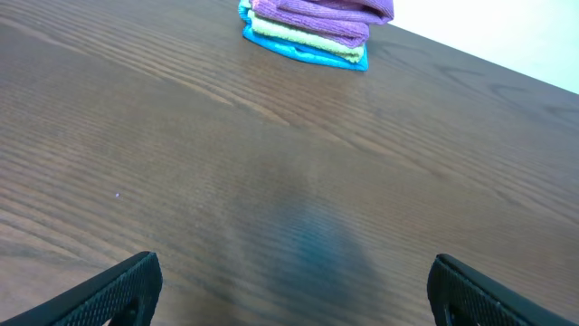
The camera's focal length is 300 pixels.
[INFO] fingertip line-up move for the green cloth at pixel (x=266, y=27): Left 31 mm; up 64 mm
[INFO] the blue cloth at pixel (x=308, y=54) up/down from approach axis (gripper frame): Up 31 mm
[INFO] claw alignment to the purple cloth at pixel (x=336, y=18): Right 54 mm; up 74 mm
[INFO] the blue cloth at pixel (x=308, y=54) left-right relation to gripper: Right
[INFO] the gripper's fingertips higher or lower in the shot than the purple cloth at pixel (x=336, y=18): Lower
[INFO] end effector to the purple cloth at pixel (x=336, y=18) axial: 321 mm
